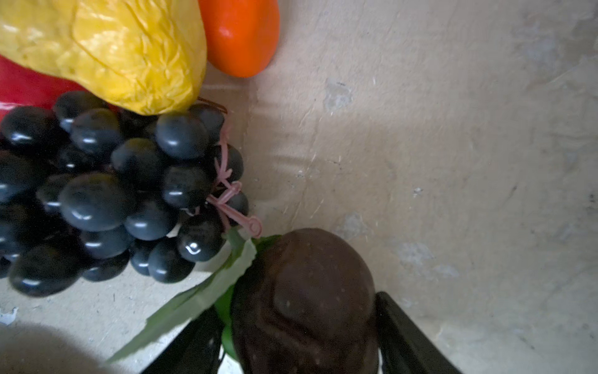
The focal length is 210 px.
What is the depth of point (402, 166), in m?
0.115
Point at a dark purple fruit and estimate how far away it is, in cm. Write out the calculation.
Location: (96, 200)
Edge pixels: (92, 173), (102, 230)
Size in pixels = sqrt((102 - 92)^2 + (230 - 173)^2) = 58 px
Physical size: about 1.7 cm
Depth = focal length * physical size / size in pixels = 210 * 1.7 / 58 = 6.2 cm
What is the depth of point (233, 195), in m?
0.092
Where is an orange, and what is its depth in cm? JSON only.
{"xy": [241, 24], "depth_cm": 9.2}
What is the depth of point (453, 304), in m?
0.110
